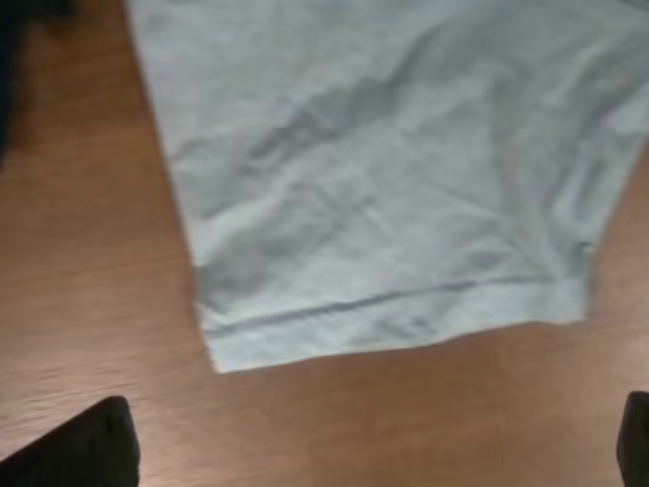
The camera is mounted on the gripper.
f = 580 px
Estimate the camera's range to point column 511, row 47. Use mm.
approximately 205 mm
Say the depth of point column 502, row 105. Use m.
approximately 0.212 m
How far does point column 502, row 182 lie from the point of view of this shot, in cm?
approximately 22.2 cm
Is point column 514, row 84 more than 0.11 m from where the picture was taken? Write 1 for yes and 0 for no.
1
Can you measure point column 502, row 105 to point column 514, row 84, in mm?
approximately 9 mm
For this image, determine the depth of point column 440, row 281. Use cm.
approximately 23.7 cm
